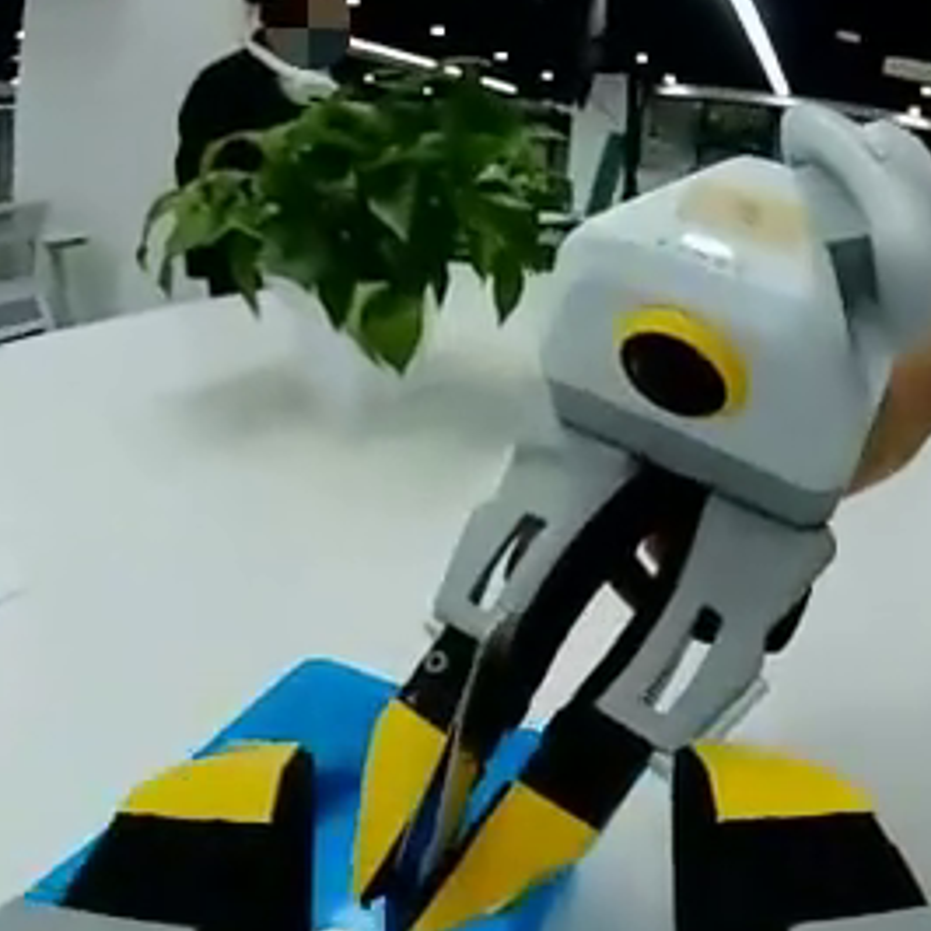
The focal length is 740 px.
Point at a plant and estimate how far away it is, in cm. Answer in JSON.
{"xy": [414, 173], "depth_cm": 57.7}
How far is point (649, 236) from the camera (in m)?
0.129
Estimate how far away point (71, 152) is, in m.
2.879
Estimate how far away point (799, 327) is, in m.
0.120
